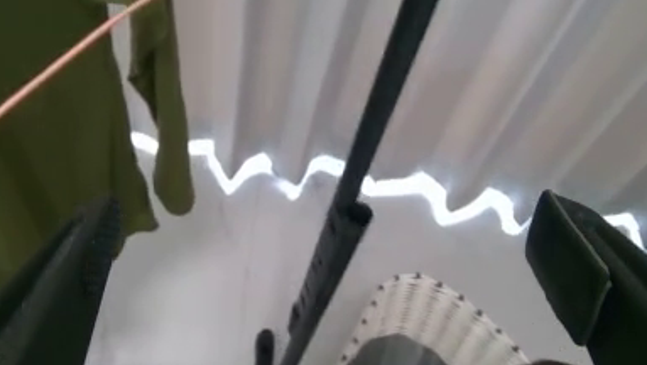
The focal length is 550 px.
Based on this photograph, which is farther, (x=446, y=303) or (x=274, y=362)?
(x=274, y=362)

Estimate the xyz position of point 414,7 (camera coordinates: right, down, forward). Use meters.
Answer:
(0.062, -0.120, 0.395)

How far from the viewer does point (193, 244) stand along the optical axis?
4.160 ft

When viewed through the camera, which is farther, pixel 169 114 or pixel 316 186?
pixel 316 186

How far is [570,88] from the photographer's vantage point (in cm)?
121.7

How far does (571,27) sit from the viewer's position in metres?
1.101

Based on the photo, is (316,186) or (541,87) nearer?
(541,87)

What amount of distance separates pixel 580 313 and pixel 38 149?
19.89 inches

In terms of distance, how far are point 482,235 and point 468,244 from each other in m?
0.056

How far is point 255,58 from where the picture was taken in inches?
46.46

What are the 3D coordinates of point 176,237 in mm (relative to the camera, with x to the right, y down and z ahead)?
(-347, 129, 1269)

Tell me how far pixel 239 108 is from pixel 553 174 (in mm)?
790

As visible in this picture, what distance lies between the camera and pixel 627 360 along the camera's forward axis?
0.151 metres

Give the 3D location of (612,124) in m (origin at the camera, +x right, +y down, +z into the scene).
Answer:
(0.642, -0.128, 1.282)

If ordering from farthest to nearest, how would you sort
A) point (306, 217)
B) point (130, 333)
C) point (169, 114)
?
point (306, 217) > point (130, 333) > point (169, 114)

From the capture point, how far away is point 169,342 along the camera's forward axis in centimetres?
110.9

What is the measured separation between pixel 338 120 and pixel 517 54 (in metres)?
0.413

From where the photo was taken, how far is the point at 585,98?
4.032 ft

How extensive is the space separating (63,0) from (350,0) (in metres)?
0.677

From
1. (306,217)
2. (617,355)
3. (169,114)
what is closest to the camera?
(617,355)

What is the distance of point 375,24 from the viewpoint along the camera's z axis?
112.4cm

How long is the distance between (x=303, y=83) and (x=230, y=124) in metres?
0.203

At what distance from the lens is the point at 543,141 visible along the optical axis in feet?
4.371
